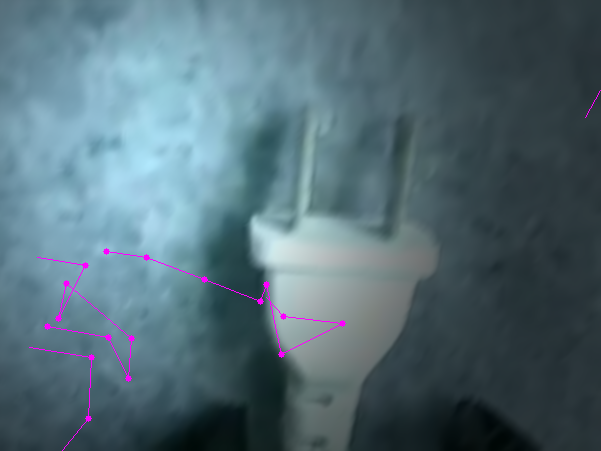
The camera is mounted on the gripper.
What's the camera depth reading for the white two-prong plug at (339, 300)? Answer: approx. 4.9 inches
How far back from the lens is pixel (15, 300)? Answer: approx. 5.3 inches
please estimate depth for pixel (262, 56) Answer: approx. 5.2 inches
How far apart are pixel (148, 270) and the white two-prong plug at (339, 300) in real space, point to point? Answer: approx. 1.3 inches
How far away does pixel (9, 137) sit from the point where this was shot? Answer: approx. 5.1 inches
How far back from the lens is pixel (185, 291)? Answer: approx. 5.3 inches
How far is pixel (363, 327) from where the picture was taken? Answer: approx. 4.9 inches
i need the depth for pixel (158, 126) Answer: approx. 5.2 inches
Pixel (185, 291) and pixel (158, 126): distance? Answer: approx. 1.1 inches
